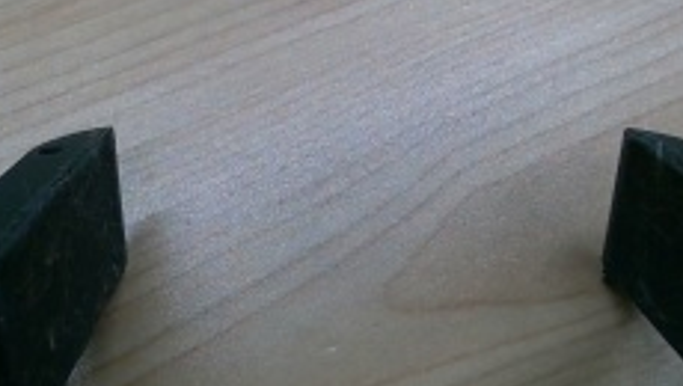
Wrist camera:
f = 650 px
Prompt: Does the gap between the lens and the spot at pixel <173, 194> exceed 19 cm?
Response: No

Prompt: So how far away from us is the spot at pixel <616, 271> in this picture?
Response: Somewhere near 10.6 cm.

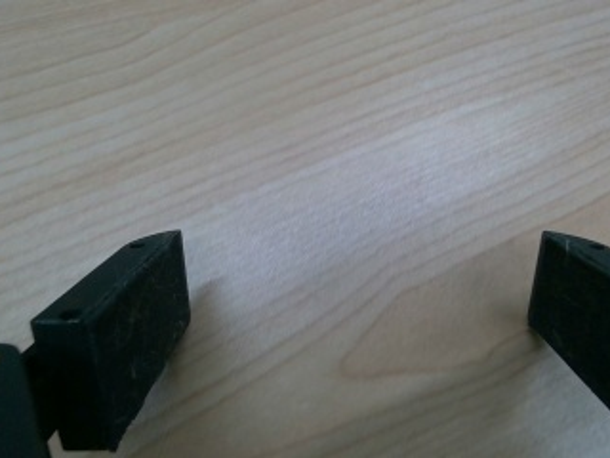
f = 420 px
Prompt: Does the gap between the lens and the spot at pixel <460, 128> exceed 20 cm?
Response: No

Prompt: So how far away from us is the spot at pixel <405, 304> in this picture?
Response: Somewhere near 10.5 cm.

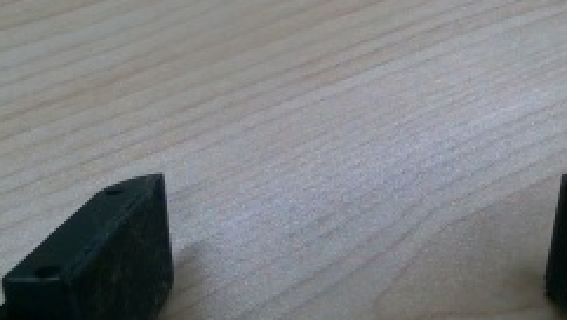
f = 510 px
Prompt: Does the gap between the lens and the spot at pixel <521, 92> exceed 16 cm?
Response: No

Prompt: So how far away from us is the spot at pixel <31, 135> in this picture?
Response: Somewhere near 12.6 cm.

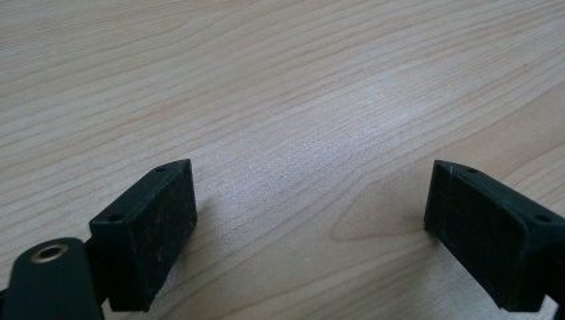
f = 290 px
Prompt: Does the gap between the lens and the spot at pixel <375, 178> exceed 8 cm?
Response: Yes

Prompt: So how far away from us is the spot at pixel <171, 128> in this picture?
Response: Somewhere near 12.2 cm.

